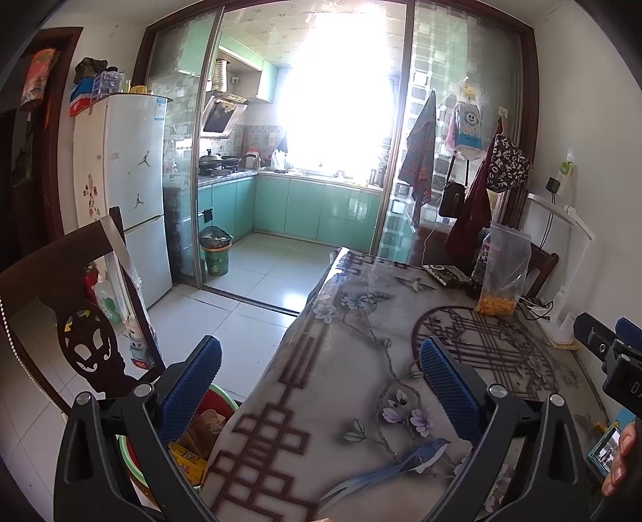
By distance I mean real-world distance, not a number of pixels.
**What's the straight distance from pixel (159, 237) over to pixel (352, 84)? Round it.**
~2.8 m

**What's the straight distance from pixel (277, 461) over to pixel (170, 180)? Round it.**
~1.9 m

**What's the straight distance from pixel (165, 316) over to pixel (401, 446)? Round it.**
~1.7 m

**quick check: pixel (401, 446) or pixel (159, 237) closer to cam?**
Pixel (401, 446)

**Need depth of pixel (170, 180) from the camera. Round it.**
~1.5 m

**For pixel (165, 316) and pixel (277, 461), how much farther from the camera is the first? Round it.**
~1.2 m

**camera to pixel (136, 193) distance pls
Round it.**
~1.2 m

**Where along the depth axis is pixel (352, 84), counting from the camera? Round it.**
~2.5 m

